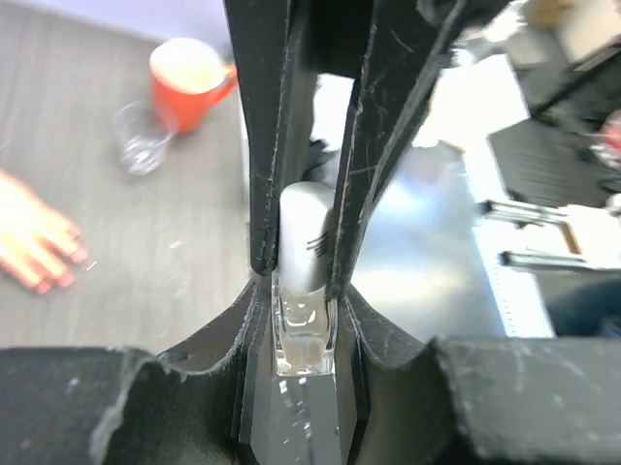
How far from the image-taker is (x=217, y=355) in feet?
0.23

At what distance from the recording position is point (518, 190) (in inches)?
89.63

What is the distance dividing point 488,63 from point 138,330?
0.74 metres

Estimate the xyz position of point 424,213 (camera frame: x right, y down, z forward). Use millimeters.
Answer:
(209, -39, 706)

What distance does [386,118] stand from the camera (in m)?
0.09

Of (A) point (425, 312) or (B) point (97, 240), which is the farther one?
(A) point (425, 312)

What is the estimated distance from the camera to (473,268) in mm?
704

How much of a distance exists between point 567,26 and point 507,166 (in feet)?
7.32

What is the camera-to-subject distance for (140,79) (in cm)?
55.8

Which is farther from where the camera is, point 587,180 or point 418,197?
point 587,180

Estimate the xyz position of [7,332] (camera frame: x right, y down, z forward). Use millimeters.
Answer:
(-299, 97, 370)

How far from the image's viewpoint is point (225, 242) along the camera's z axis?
511mm

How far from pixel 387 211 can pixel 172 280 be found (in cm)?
37.8

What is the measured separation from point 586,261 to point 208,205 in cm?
77.7

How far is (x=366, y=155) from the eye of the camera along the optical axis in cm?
9.1

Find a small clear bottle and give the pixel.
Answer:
(306, 341)

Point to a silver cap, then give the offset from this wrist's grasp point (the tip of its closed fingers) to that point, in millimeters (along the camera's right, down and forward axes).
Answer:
(305, 237), offset (2, -17, -47)

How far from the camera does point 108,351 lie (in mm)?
34

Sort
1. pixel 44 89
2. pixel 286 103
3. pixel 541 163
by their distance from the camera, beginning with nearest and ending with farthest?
pixel 286 103
pixel 44 89
pixel 541 163
